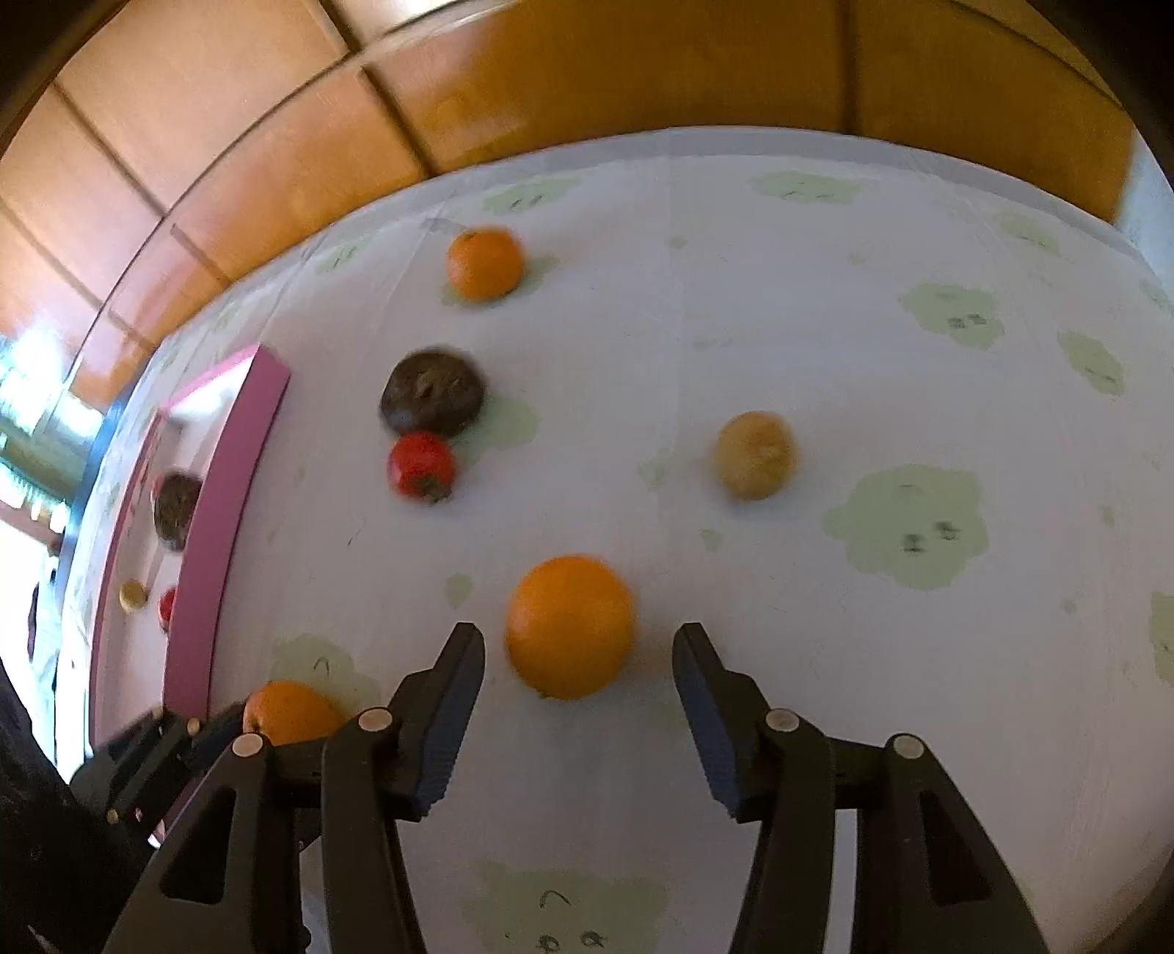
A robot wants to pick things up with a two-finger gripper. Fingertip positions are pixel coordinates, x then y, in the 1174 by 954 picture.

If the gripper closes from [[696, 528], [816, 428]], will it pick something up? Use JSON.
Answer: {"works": true}

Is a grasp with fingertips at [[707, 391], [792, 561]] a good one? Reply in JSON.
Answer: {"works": true}

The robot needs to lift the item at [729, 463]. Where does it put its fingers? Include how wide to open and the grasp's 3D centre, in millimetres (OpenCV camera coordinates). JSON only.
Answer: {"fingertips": [[681, 452], [823, 482]], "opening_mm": 48, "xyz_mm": [56, -14, 137]}

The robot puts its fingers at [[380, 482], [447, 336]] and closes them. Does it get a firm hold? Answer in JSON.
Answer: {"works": true}

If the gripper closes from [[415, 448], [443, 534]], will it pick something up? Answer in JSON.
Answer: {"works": false, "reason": "finger_hits_object"}

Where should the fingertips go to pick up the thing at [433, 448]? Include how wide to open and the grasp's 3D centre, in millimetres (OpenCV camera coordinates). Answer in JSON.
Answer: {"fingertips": [[376, 503], [500, 354]], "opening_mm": 82, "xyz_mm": [-58, -36, 178]}

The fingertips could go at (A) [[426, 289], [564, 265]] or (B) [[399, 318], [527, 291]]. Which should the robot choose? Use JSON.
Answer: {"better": "A", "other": "slips"}

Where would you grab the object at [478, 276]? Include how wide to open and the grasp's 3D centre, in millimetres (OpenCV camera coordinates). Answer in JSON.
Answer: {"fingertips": [[429, 291], [561, 255]], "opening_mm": 76, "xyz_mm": [-45, -125, 208]}

